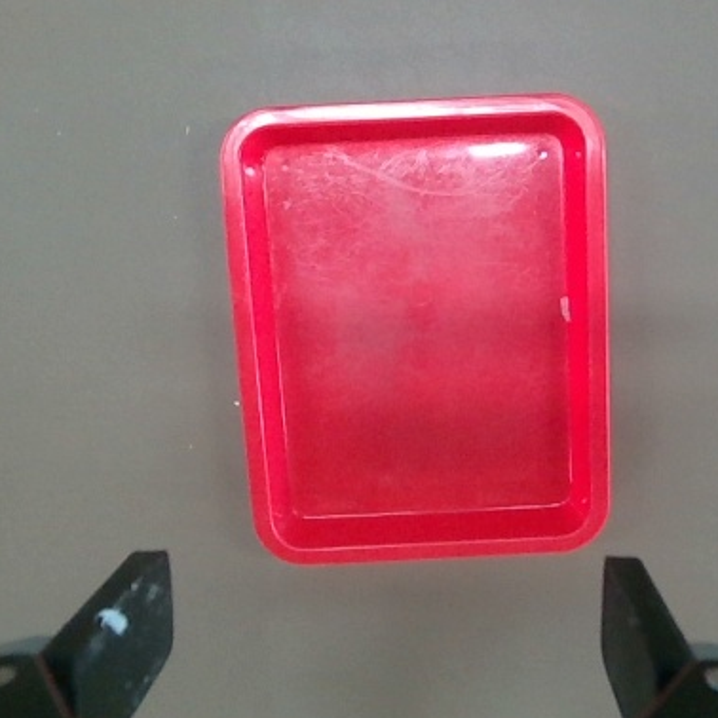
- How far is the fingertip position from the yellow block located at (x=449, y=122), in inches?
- not in frame
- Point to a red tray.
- (x=416, y=325)
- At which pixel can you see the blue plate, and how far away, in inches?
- no blue plate in this image
